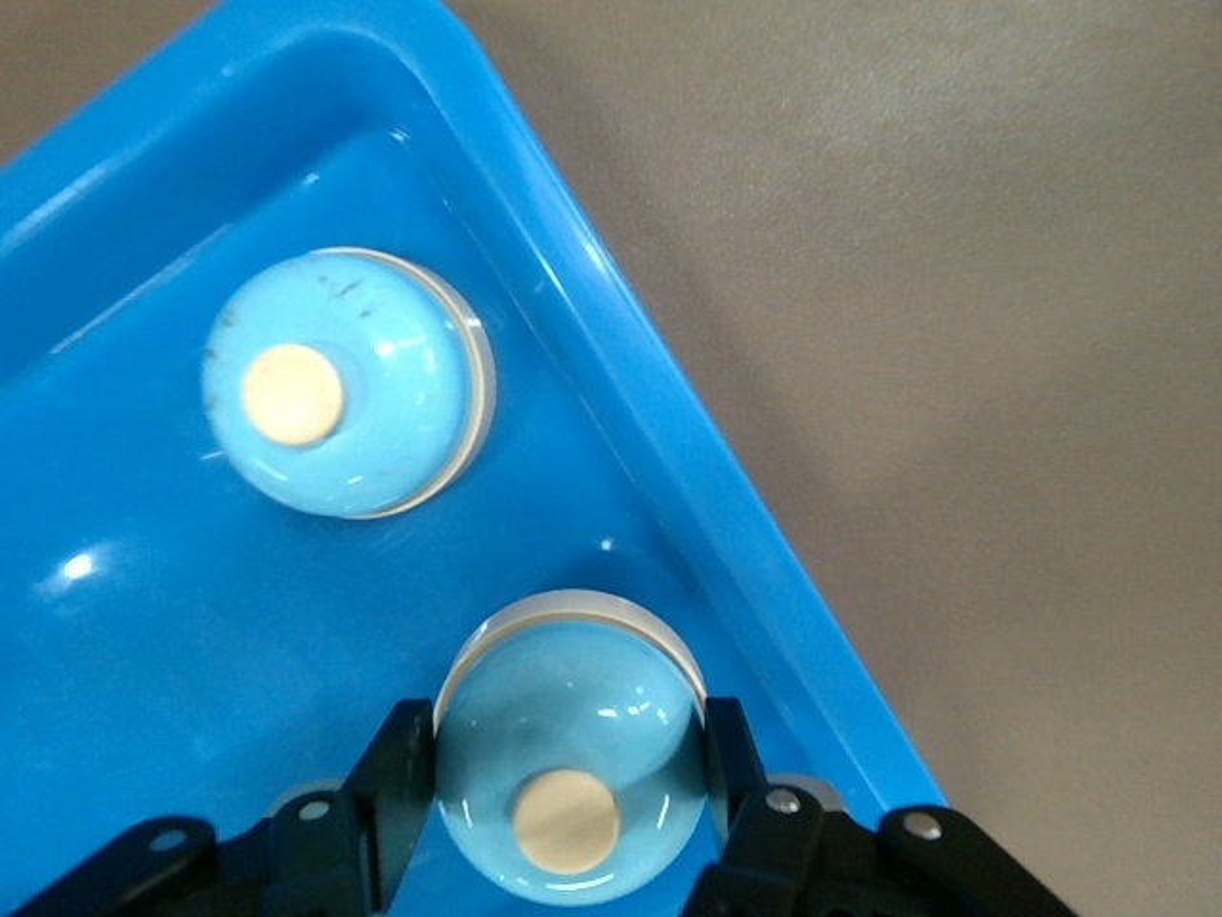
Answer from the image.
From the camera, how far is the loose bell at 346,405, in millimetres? Maybe 147mm.
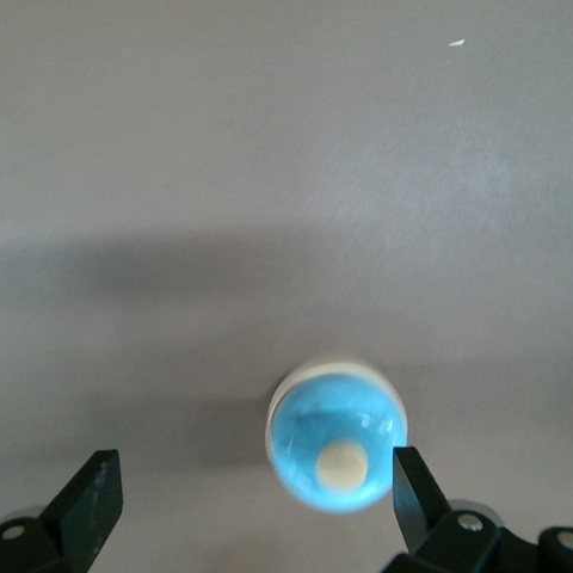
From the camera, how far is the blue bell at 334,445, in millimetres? Maybe 182mm.
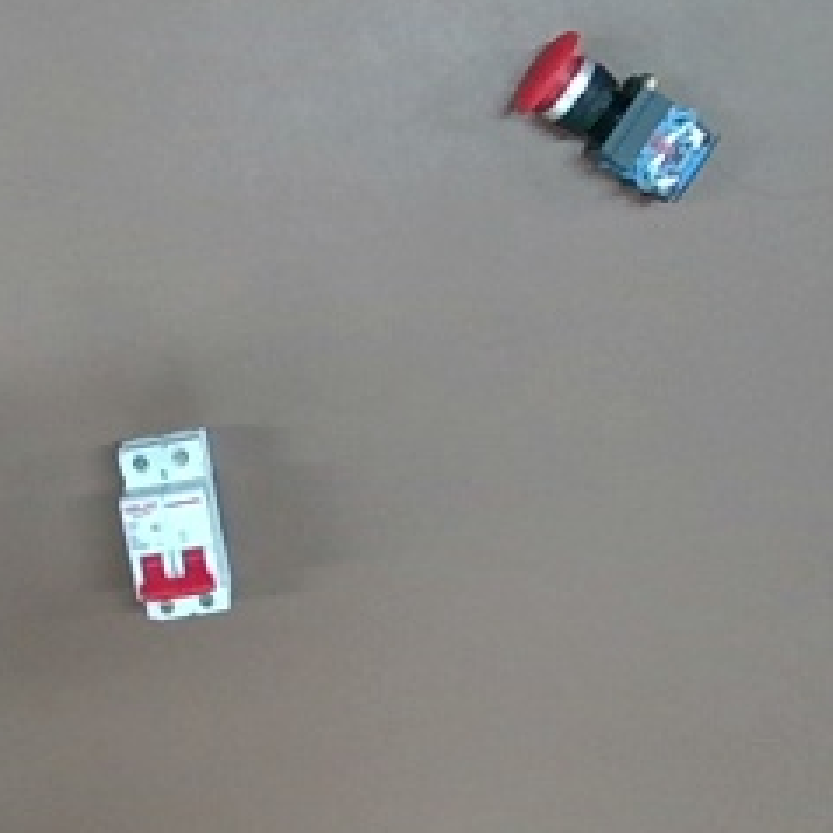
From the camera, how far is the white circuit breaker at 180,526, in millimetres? Maybe 558mm.
